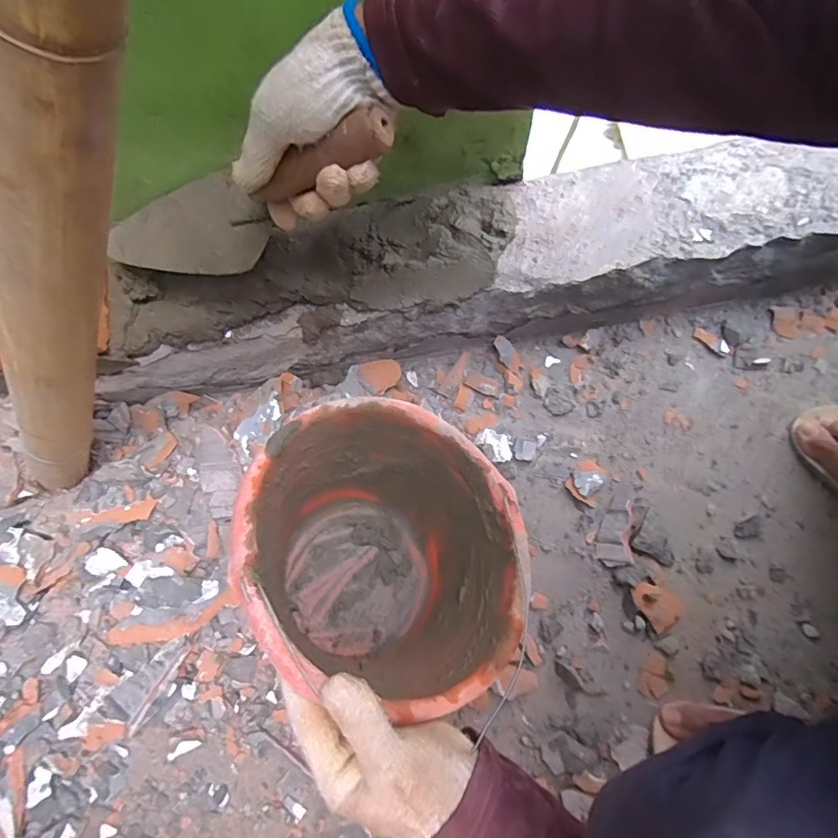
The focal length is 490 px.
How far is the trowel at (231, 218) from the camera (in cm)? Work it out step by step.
Endpoints: (110, 260), (394, 135)
Physical size ≈ 25.7 cm
Size in the image = √((394 − 110)² + (260 − 135)²) = 310 px
Distance from the camera = focal length × physical size / size in the image = 490 × 25.7 / 310 = 40.6 cm
